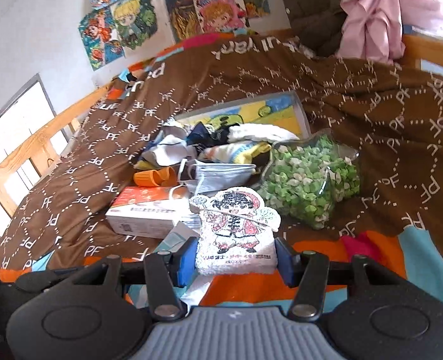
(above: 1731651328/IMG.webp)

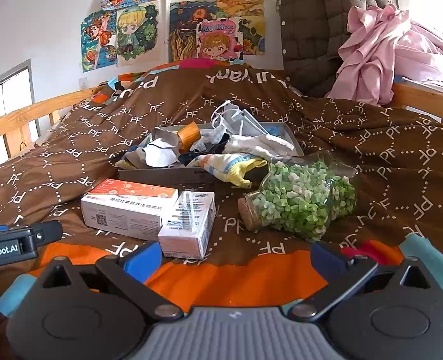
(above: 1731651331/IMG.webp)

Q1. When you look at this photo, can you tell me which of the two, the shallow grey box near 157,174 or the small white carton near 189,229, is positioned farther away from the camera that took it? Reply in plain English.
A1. the shallow grey box

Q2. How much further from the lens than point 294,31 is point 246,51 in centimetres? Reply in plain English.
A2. Just about 33.4 cm.

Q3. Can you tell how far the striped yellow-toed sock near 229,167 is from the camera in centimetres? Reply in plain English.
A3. The striped yellow-toed sock near 229,167 sits about 35.8 cm away.

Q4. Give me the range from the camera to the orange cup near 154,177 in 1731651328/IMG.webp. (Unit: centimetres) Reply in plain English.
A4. About 38.4 cm.

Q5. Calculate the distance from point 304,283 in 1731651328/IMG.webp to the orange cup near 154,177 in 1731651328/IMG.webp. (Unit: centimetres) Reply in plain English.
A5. Roughly 34.8 cm in a straight line.

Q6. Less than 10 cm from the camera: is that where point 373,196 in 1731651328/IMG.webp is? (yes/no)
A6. no

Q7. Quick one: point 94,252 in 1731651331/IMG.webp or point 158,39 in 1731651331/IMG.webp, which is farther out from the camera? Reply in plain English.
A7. Point 158,39 in 1731651331/IMG.webp.

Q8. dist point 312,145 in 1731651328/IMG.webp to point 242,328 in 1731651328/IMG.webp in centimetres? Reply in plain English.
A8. Looks like 32.6 cm.

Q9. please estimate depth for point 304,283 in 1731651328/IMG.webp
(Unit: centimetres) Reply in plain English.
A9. 6.8 cm, roughly.

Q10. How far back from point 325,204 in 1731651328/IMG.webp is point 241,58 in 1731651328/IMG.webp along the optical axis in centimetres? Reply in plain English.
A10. Just about 43.6 cm.

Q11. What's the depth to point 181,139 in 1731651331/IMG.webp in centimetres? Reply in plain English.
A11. The camera is 43.5 cm from point 181,139 in 1731651331/IMG.webp.

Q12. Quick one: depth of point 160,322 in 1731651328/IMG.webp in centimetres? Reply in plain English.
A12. That's 5.3 cm.

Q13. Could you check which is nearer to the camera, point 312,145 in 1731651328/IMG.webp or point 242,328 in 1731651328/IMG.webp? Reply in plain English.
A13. Point 242,328 in 1731651328/IMG.webp is the nearer one.

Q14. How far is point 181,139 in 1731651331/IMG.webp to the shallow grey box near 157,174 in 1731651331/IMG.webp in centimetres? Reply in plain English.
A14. About 8.1 cm apart.

